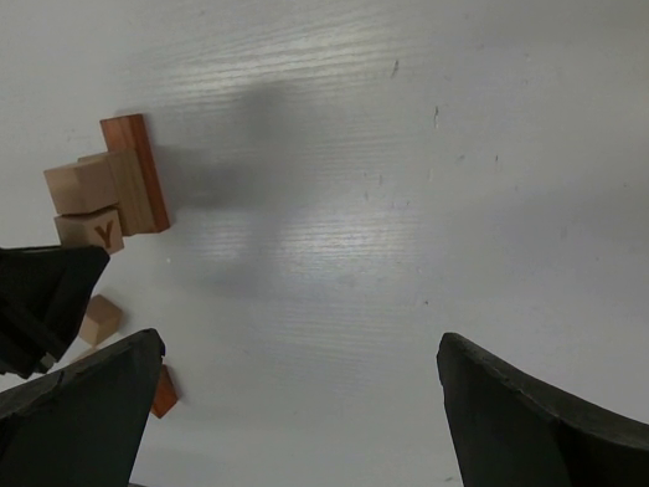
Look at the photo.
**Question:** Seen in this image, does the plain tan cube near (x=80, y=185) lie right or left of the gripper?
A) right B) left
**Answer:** B)

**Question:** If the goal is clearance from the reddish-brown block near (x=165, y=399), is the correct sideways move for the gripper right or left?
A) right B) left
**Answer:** A)

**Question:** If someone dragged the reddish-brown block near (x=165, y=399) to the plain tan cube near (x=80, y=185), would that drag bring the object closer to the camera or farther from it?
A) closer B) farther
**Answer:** A)

